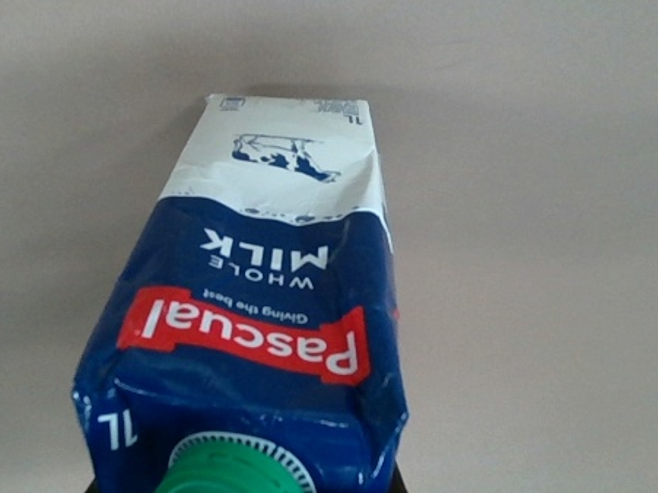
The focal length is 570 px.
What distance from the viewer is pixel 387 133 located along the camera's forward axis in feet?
0.973

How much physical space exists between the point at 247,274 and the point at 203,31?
18.4cm

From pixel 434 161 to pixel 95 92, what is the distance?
17.8cm

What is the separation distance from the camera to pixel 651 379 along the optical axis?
1.253ft

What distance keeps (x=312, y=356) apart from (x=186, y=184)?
7.3 cm

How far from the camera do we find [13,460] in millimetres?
374

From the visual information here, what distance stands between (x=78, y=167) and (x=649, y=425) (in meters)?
0.405

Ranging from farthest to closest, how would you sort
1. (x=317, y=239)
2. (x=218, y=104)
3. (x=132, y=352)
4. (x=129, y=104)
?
(x=129, y=104) → (x=218, y=104) → (x=317, y=239) → (x=132, y=352)

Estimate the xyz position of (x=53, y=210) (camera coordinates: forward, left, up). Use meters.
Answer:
(0.300, 0.151, 0.020)

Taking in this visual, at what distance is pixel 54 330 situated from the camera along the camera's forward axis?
1.091ft

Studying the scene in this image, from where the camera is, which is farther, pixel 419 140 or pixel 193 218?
pixel 419 140

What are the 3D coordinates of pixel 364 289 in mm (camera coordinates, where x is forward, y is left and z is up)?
(123, -7, -9)

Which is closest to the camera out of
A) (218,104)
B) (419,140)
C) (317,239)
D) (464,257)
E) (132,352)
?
(132,352)

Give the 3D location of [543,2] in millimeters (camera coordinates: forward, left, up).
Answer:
(275, -101, 116)

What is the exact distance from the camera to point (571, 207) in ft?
1.061

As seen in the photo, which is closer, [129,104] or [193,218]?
[193,218]

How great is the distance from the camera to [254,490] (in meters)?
0.092

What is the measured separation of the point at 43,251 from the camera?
310 millimetres

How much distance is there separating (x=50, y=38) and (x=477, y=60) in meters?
0.208

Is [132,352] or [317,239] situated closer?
[132,352]

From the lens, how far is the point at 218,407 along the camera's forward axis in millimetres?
95

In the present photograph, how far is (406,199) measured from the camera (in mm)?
313

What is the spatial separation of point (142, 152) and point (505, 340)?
24.4 centimetres
